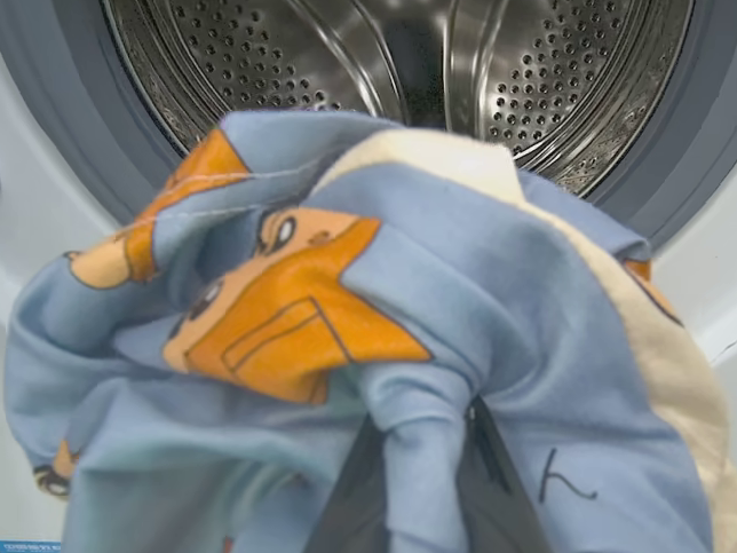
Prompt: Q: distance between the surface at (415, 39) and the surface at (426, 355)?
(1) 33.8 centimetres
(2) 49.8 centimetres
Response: 2

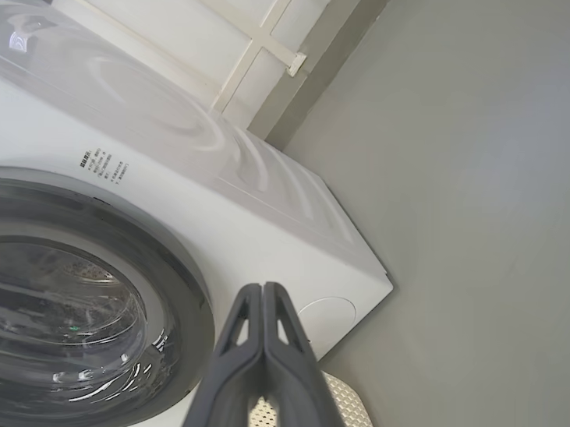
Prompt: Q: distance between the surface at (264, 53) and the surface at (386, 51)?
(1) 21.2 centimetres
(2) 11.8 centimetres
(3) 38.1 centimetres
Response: 3

